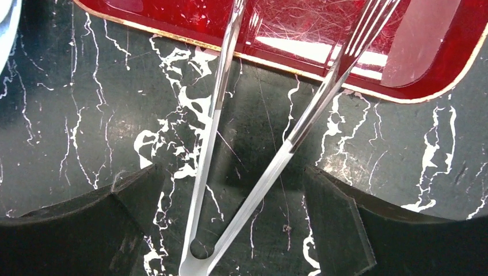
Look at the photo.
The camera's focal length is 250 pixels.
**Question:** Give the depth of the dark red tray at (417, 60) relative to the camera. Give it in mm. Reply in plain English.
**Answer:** From where the picture was taken, the dark red tray is about 150 mm away.

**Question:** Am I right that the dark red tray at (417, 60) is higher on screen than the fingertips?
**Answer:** Yes.

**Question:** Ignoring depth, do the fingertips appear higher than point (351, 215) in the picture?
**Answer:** Yes.

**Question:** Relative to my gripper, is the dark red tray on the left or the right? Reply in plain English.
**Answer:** The dark red tray lies to the gripper's right.

